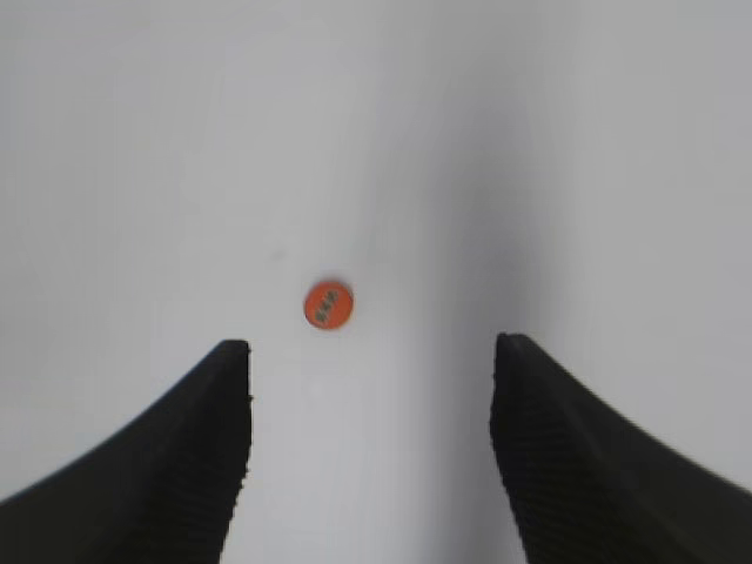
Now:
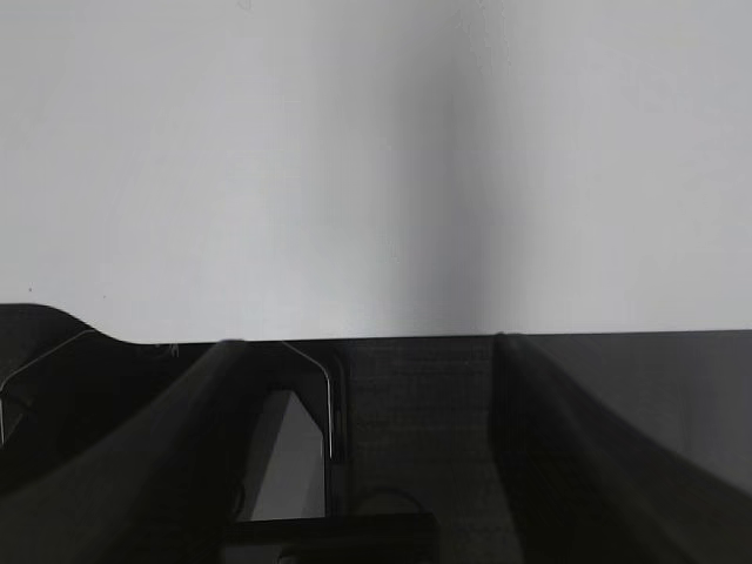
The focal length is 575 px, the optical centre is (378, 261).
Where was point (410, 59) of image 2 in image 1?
[459, 441]
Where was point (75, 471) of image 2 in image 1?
on the gripper
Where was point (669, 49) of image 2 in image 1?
[692, 448]
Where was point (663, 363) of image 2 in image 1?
out of view
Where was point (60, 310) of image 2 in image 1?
out of view
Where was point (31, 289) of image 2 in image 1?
out of view
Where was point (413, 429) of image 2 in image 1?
out of view
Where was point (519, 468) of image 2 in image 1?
on the gripper
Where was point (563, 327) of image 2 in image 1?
out of view
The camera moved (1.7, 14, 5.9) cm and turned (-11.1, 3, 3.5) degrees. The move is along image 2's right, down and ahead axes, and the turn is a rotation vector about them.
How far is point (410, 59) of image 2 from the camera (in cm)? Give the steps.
Match in image 1: (459, 441)
Lens distortion: small
Without the rotation = (459, 441) rotated by (11.1, -3, -3.5) degrees = (433, 320)
Parallax in y = 320 - 59 = 261 px
Pixels from centre = 320 - 261 = 59 px
Depth = (focal length × move down - pixels from centre × move ahead) / parallax = (575 × 14 - 59 × 5.9) / 261 = (8050 - 348.1) / 261 = 7701.9 / 261 = 29.5 cm
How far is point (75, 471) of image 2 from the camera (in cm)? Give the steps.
Match in image 1: it moves with the camera, so can't triangulate
Estimated depth ≈ 7.4 cm
